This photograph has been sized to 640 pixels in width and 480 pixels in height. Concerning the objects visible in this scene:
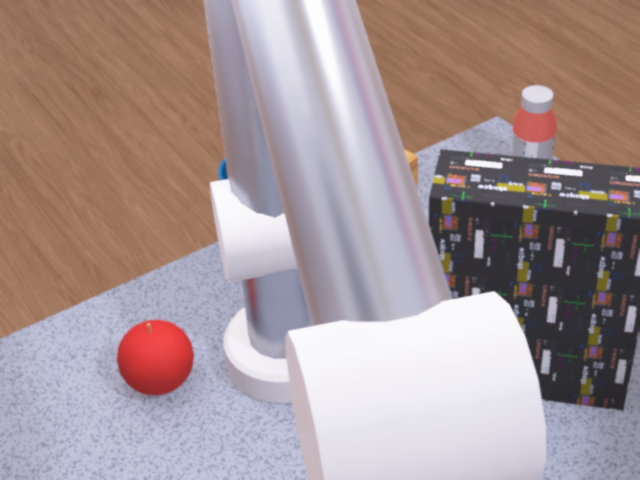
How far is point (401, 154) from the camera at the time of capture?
1.703 feet

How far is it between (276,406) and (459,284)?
0.199m

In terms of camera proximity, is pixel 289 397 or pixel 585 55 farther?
pixel 585 55

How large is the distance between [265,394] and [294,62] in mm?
498

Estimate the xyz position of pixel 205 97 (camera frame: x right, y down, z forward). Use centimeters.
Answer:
(-29.7, -37.0, 298.1)

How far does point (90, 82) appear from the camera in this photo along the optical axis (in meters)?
3.060

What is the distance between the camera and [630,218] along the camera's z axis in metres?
0.831

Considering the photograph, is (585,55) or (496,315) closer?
(496,315)

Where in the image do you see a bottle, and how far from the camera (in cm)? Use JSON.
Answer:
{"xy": [534, 125], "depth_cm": 113.8}

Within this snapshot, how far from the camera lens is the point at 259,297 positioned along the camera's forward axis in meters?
0.938

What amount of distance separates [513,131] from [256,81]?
65.0cm

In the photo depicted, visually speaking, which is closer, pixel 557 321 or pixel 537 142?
pixel 557 321

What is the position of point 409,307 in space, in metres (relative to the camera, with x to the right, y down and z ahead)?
(0.036, 0.027, 0.461)

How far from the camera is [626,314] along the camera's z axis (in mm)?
893

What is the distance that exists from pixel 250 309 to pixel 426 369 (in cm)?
53.2

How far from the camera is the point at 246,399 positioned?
995 millimetres

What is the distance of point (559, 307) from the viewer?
0.904m

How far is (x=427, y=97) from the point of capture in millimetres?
2934
